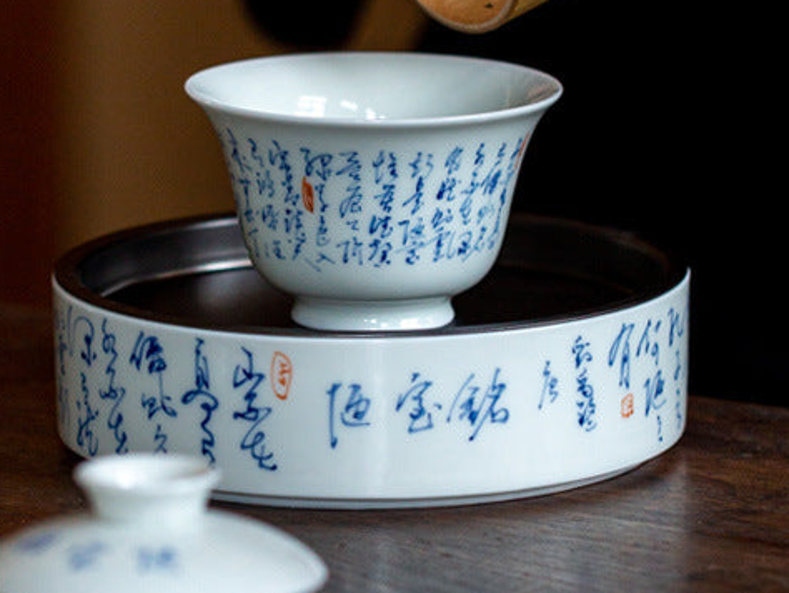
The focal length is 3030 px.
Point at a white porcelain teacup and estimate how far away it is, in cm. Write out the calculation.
Location: (372, 175)
Endpoints: (228, 175), (518, 175)
Size in the image = 518 - 228 = 290 px
True size ≈ 7.1 cm
Distance = focal length × true size / size in the image = 3030 × 7.1 / 290 = 74.2 cm
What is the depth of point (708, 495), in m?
0.742
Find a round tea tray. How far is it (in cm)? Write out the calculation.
Location: (375, 397)
Endpoints: (60, 363), (684, 373)
Size in the image = √((684 - 60)² + (373 - 363)²) = 624 px
True size ≈ 15.0 cm
Distance = focal length × true size / size in the image = 3030 × 15.0 / 624 = 72.8 cm
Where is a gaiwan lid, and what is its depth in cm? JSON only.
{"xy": [148, 548], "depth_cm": 60.0}
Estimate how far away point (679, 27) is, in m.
1.045
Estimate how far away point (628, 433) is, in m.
0.745
